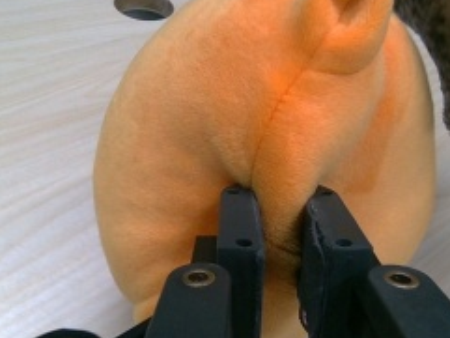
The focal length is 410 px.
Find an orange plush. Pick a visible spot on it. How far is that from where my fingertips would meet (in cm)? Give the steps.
Where the fingertips would meet: at (277, 219), depth ≈ 11.2 cm
Orange plush: at (271, 99), depth ≈ 8.7 cm
Forward = object depth - fingertip depth = 8.7 - 11.2 = -2.5 cm
Right of the fingertips ≈ -0.4 cm
Down from the fingertips ≈ -2.7 cm
Straight-line distance = √(forward² + right² + down²) = √((-2.5)² + (-0.4)² + (-2.7)²) = 3.7 cm
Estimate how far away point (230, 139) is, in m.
0.091
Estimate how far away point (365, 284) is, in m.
0.072
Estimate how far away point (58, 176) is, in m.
0.216
